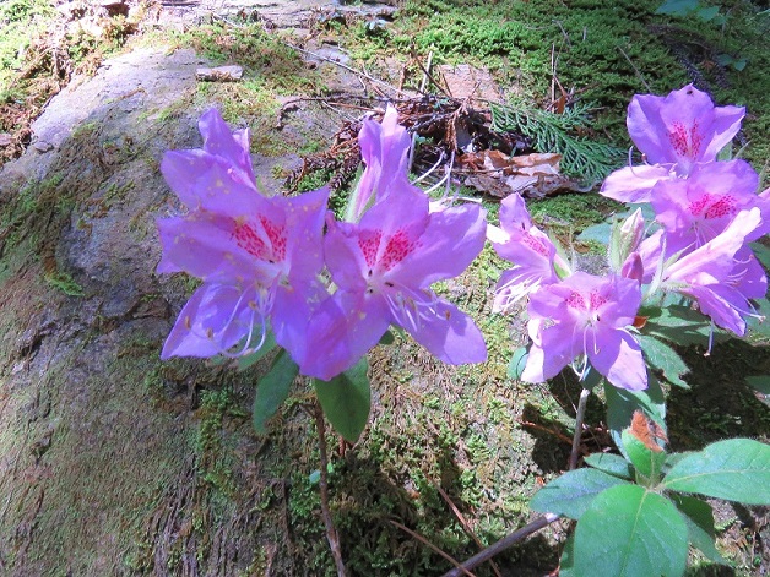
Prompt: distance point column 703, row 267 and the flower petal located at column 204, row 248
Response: 17.1 centimetres

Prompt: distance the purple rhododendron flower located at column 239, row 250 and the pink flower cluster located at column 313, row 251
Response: 2.5 centimetres

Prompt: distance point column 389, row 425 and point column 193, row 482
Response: 8.4 centimetres

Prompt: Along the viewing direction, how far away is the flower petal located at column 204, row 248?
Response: 21.7 centimetres

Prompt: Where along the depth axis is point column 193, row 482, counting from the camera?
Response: 29.8 centimetres

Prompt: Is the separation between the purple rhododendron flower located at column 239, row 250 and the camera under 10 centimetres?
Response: no

